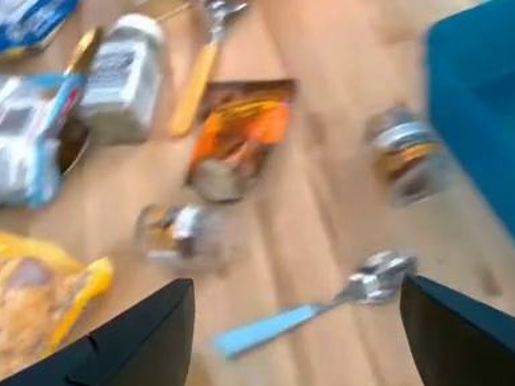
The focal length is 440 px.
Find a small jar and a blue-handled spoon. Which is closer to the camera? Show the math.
Small jar: pixel (127, 68), depth ≈ 34.4 cm
Blue-handled spoon: pixel (372, 285), depth ≈ 26.2 cm
Comparison: 26.2 < 34.4
Closer: blue-handled spoon
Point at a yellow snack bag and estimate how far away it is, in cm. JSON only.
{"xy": [8, 291], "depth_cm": 26.8}
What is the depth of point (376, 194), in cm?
30.1
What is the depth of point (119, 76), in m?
0.341
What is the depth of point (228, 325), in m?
0.278
